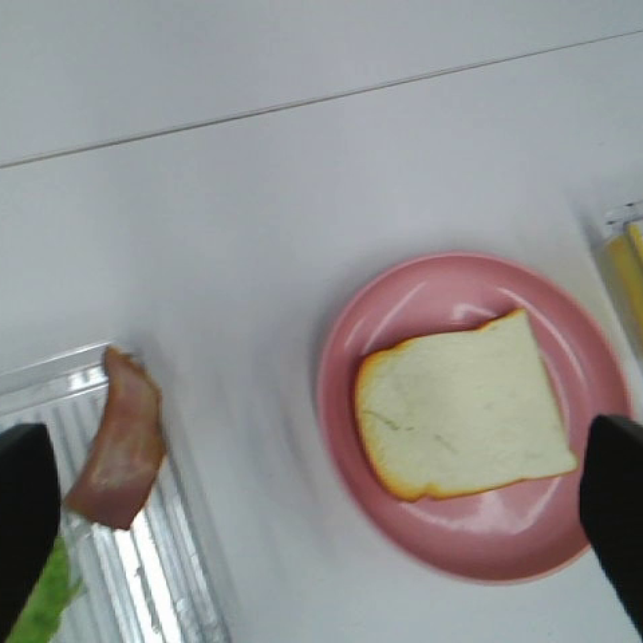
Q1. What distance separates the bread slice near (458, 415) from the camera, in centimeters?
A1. approx. 42.0 centimeters

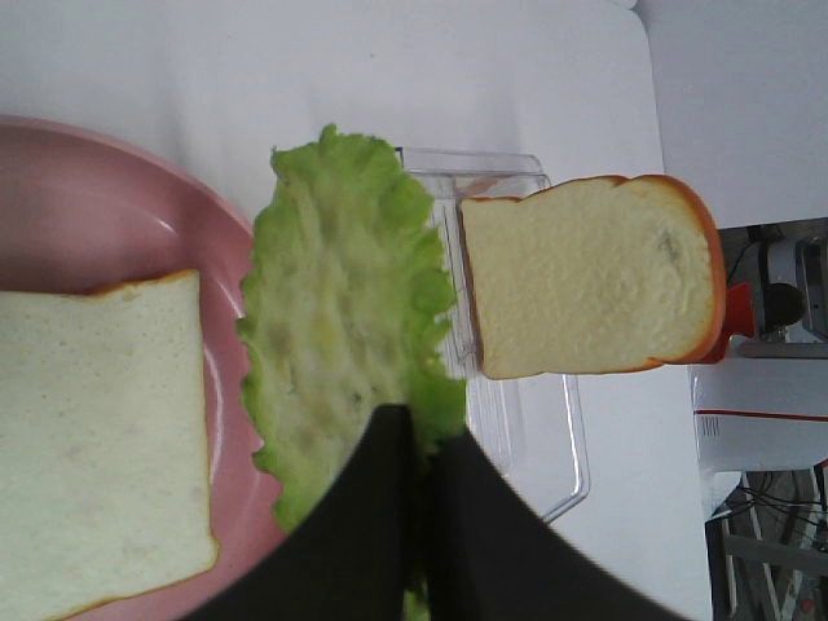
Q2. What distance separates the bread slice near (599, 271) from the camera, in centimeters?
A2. approx. 32.6 centimeters

